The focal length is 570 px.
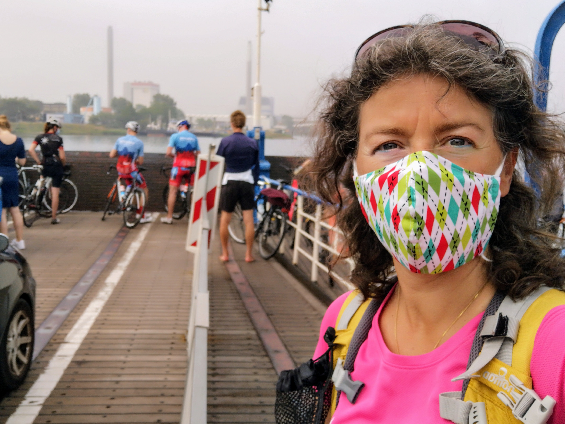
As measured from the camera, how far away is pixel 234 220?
11579 mm

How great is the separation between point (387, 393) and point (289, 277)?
695 cm

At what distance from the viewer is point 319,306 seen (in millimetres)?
6640

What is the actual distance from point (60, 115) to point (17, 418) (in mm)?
9604

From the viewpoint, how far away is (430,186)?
1.18 metres

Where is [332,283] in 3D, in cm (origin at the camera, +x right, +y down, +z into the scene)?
(62, 90, 716)

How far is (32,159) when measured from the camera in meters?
14.7

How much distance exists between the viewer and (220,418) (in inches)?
153

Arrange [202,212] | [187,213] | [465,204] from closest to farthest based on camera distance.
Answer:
[465,204]
[202,212]
[187,213]

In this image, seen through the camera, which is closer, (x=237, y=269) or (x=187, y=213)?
(x=237, y=269)

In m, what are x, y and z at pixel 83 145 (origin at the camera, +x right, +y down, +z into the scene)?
(-4.94, -1.66, 14.09)

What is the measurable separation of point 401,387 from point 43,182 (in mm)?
12465

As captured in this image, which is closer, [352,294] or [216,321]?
[352,294]

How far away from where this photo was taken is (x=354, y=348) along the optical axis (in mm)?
1339

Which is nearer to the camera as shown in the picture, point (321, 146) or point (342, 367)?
point (342, 367)

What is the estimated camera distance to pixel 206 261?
4.19 meters

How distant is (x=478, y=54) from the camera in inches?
48.8

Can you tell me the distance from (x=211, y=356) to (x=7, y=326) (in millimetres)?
1718

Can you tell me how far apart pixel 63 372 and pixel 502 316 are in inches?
168

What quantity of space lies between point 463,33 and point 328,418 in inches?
38.4

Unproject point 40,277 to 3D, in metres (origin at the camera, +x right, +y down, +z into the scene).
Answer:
(-3.19, 0.87, 7.45)

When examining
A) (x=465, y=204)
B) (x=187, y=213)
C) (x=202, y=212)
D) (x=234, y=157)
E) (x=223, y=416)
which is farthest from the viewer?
(x=187, y=213)

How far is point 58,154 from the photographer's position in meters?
12.0
